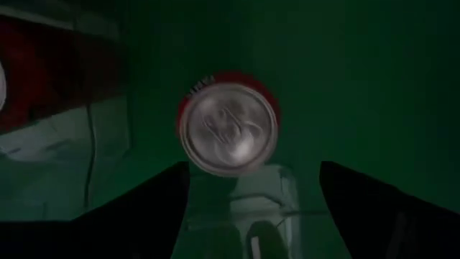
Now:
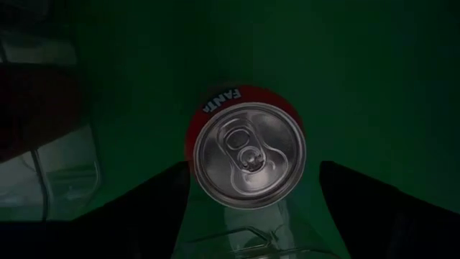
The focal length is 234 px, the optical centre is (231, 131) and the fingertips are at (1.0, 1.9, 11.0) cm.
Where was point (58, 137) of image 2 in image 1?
[106, 98]
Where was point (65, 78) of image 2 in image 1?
[114, 48]
